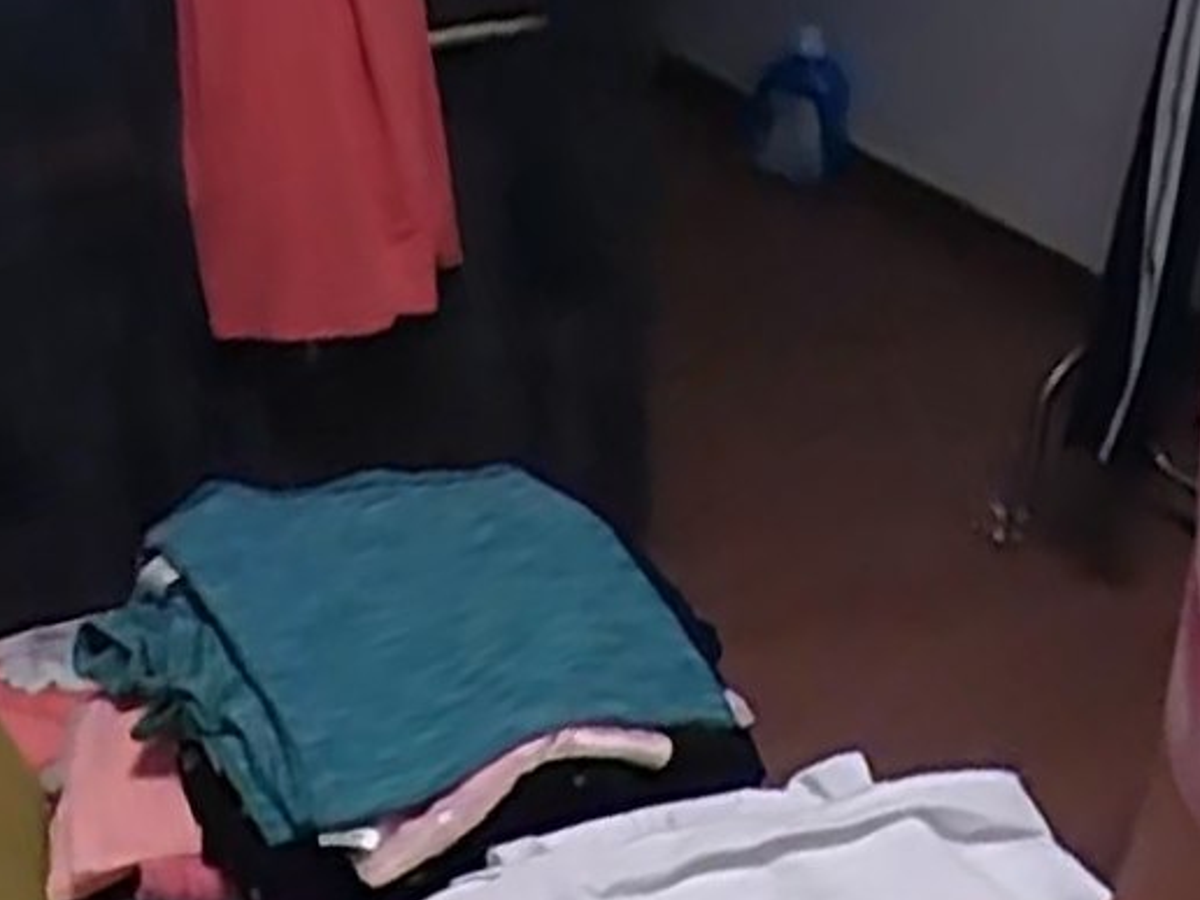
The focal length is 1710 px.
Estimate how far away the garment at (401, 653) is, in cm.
83.8
